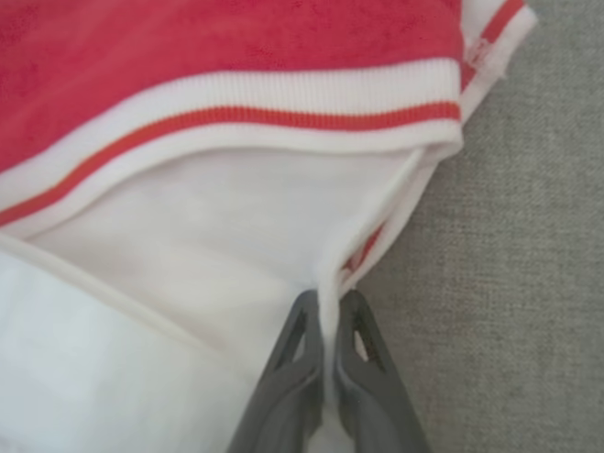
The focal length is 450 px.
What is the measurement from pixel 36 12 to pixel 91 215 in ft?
0.165

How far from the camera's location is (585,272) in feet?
0.301

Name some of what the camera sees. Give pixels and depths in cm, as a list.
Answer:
- garment [173,230]: 10.0 cm

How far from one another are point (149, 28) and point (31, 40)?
3.2 cm

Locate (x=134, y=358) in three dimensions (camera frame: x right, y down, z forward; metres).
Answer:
(-0.032, 0.026, 0.089)

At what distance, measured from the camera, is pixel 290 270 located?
96 millimetres

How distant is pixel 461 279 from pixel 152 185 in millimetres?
69

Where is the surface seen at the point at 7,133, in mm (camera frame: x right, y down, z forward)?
(-65, -20, 106)

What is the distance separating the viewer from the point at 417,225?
0.327 feet

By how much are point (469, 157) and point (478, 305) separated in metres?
0.034

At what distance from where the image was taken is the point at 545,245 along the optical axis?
94 mm

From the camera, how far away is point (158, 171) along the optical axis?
97 millimetres

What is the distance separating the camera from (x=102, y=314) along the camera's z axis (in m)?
0.091

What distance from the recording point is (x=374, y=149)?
0.085 meters

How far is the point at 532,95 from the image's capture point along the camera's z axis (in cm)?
10.3
